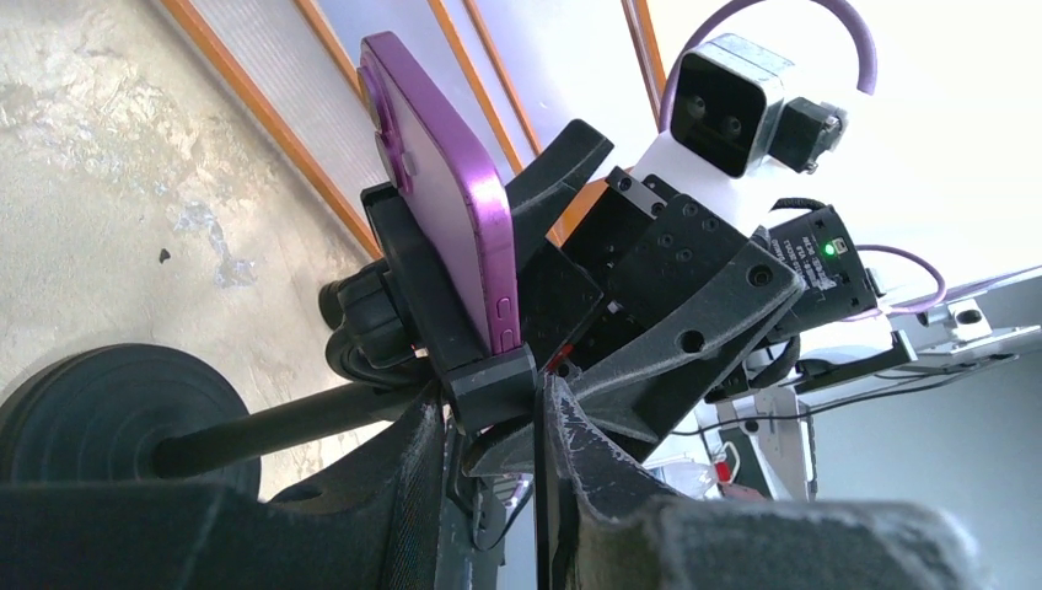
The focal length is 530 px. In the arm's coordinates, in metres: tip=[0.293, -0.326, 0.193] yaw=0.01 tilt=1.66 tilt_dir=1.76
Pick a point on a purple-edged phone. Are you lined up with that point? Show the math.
Purple-edged phone: at (439, 165)
Spot straight below the gripper: (53, 545)
Offset right in the image ≈ -0.064 m (as if seen from straight overhead; perspective puts the point's pixel right of the landing spot)
Offset up in the image ≈ 0.002 m
Image right, in the arm's axes = (cos(yaw), sin(yaw)) = (cos(0.01), sin(0.01)) = (1.000, 0.010)
Image up, in the arm's axes = (-sin(yaw), cos(yaw)) = (-0.010, 1.000)
Move = offset right × image right + offset up × image up = -0.064 × (1.000, 0.010) + 0.002 × (-0.010, 1.000) = (-0.064, 0.001) m
New position = tip + move = (0.293, -0.326) + (-0.064, 0.001) = (0.229, -0.325) m
Length of the move = √((-0.064)² + 0.001²) = 0.064 m
Lined up (within 0.02 m)? 0.064 ≥ 0.02, so no
